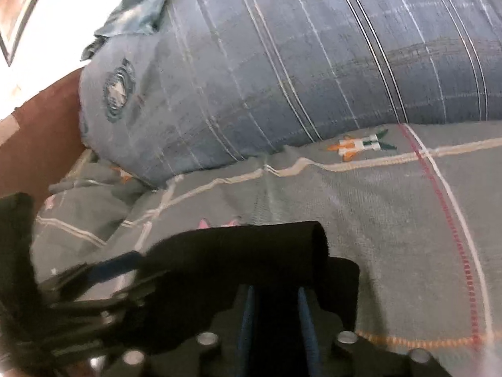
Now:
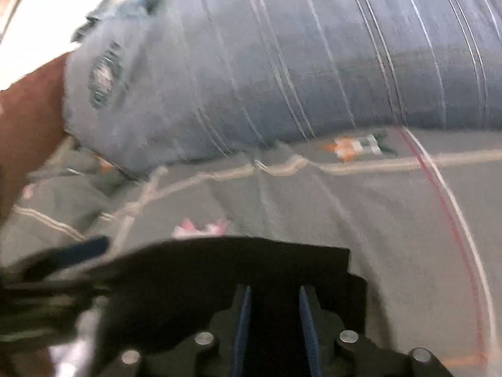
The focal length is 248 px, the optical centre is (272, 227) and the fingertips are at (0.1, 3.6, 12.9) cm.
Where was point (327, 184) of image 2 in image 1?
[328, 181]
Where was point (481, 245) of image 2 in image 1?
[475, 230]
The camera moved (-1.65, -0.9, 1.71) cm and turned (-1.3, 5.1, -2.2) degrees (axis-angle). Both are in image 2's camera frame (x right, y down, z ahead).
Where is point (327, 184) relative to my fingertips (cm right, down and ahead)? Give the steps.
Match in image 1: (328, 181)
Lens distortion: small
With the camera's turn undone = (328, 181) rotated by (1.3, -5.1, 2.2) degrees = (307, 178)
Disparity in x = 307 - 327 = -20 px
Pixels from centre = 307 - 272 = 35 px
Depth = (focal length · move right - pixels from centre · move ahead) / disparity = (248 · (-1.65) - 35 · 1.71) / (-20) = (-409.2 - 59.85) / (-20) = -469.05 / (-20) = 23.5 cm
Right of the camera ≈ 5.4 cm
Down from the camera ≈ -4.2 cm
Offset = (right, down, depth) - fingertips = (5.4, -4.2, 23.5) - (0.1, 3.6, 12.9) = (5.3, -7.8, 10.6) cm
Would the fingertips close on that exact spot? no
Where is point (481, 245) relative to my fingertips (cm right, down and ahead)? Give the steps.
Match in image 1: (475, 230)
Lens distortion: too large to triangulate
Depth by eye ≈ 13.5 cm
Right of the camera ≈ 15.6 cm
Down from the camera ≈ 1.4 cm
Offset = (right, down, depth) - fingertips = (15.6, 1.4, 13.5) - (0.1, 3.6, 12.9) = (15.5, -2.2, 0.6) cm
Would the fingertips close on that exact spot? no
